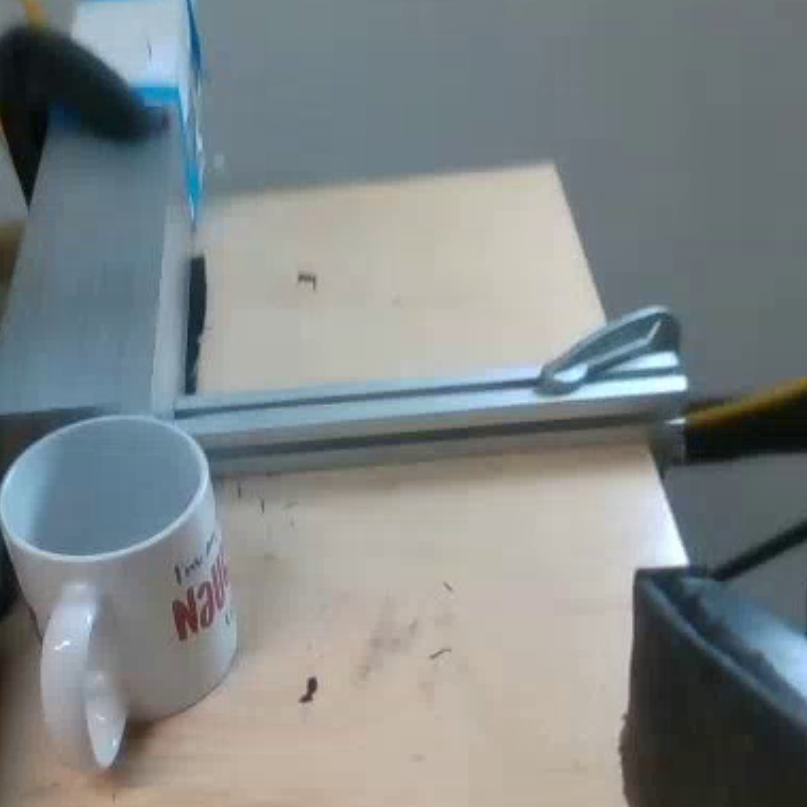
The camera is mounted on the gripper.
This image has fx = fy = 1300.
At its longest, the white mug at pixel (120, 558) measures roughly 12.0cm.
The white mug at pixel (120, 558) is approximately 7.6cm in width.
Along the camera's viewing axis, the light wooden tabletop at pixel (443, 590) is 55.5cm out.
